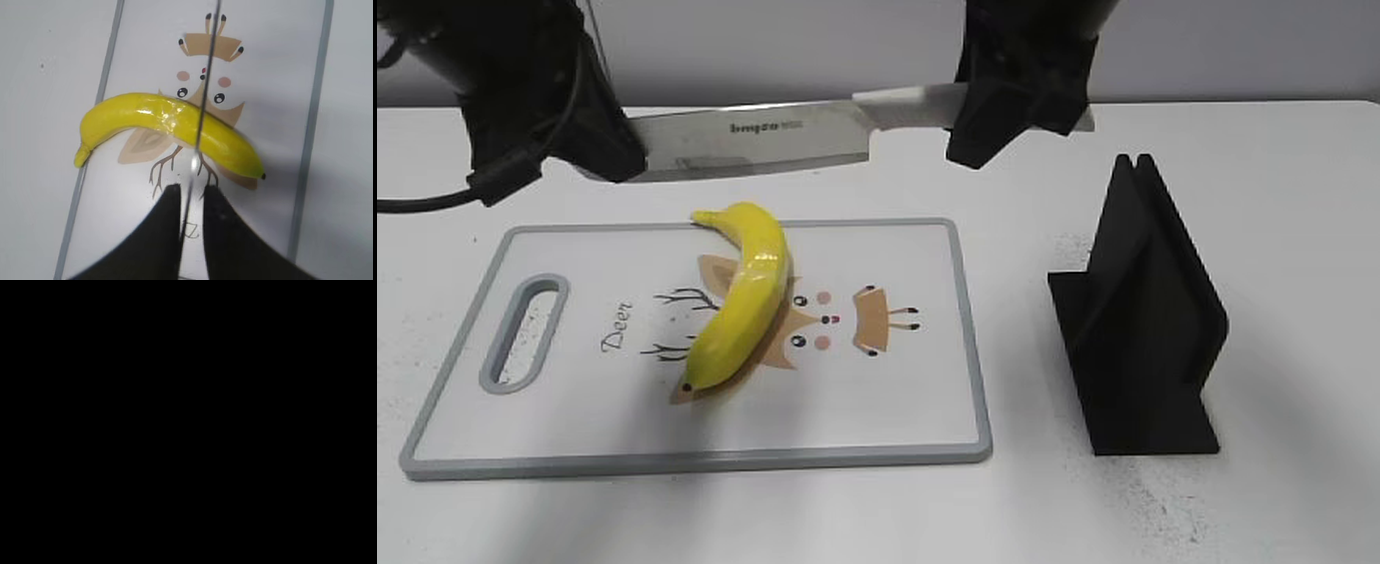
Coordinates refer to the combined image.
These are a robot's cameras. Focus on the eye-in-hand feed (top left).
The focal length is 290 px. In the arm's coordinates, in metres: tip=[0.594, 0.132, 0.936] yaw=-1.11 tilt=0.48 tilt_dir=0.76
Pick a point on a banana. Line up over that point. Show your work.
Banana: pixel (146, 114)
Going straight down, the gripper lands at: (215, 182)
Gap right in the image ≈ -0.060 m
Gap up in the image ≈ 0.061 m
Image right, in the arm's axes = (cos(yaw), sin(yaw)) = (cos(-1.11), sin(-1.11)) = (0.445, -0.896)
Image up, in the arm's axes = (-sin(yaw), cos(yaw)) = (0.896, 0.445)
Move = gap right · image right + gap up · image up = -0.060 · (0.445, -0.896) + 0.061 · (0.896, 0.445) = (0.028, 0.081) m
Target = tip + move = (0.594, 0.132) + (0.028, 0.081) = (0.622, 0.213) m
Distance to move = √(0.028² + 0.081²) = 0.086 m
Lined up already (within 0.02 m)? 0.086 ≥ 0.02, so no
